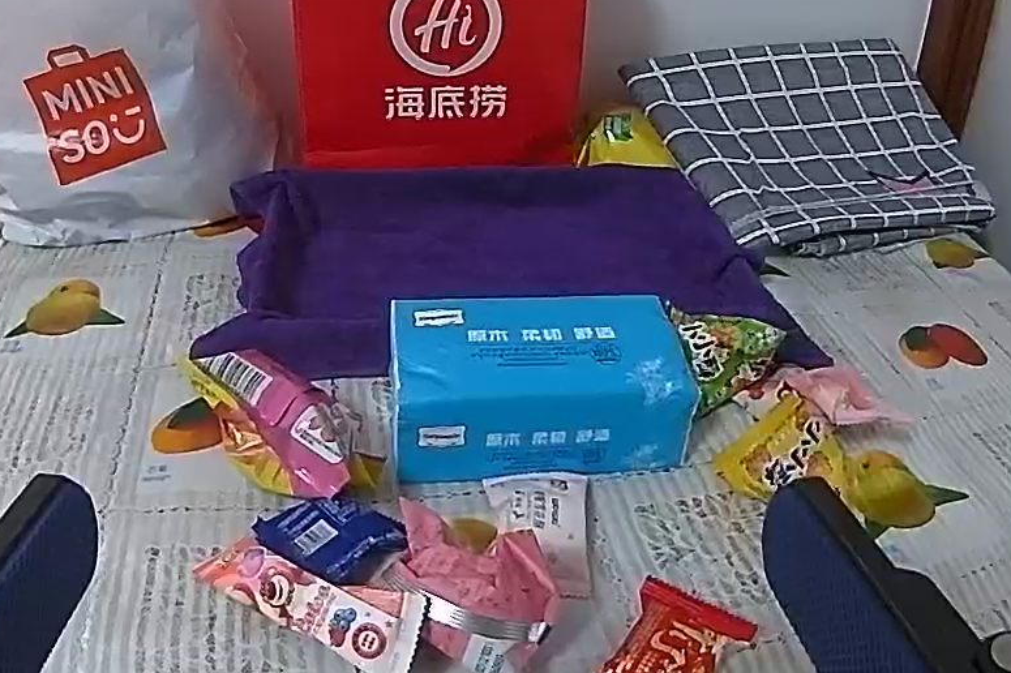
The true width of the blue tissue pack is 9.3 cm.
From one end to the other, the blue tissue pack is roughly 15.1 cm.
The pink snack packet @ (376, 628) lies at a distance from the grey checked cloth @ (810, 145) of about 58.4 cm.
